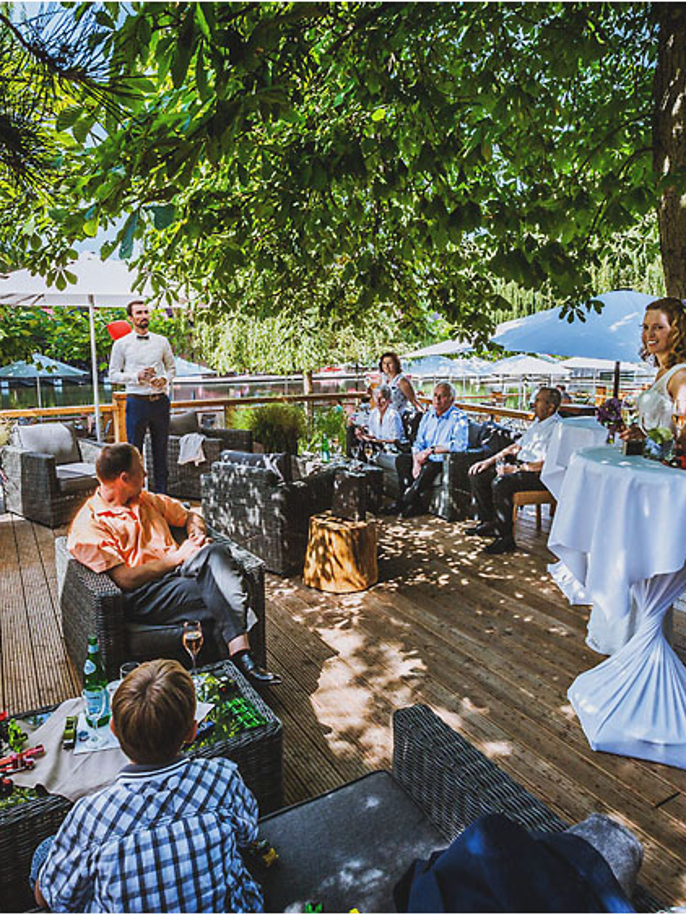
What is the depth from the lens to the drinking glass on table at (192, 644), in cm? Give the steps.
Edge pixels: (192, 620), (192, 668)
Actual size parallel to the image plane ≈ 16.9 cm
Size in the image = 668 - 620 = 48 px
Focal length ≈ 650 px
Distance = focal length * actual size / size in the image = 650 * 16.9 / 48 = 228.9 cm
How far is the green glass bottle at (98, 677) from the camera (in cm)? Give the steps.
Edge pixels: (90, 636), (99, 727)
Actual size parallel to the image plane ≈ 28.5 cm
Size in the image = sqrt((99 - 90)^2 + (727 - 636)^2) = 91 px
Distance = focal length * actual size / size in the image = 650 * 28.5 / 91 = 203.6 cm
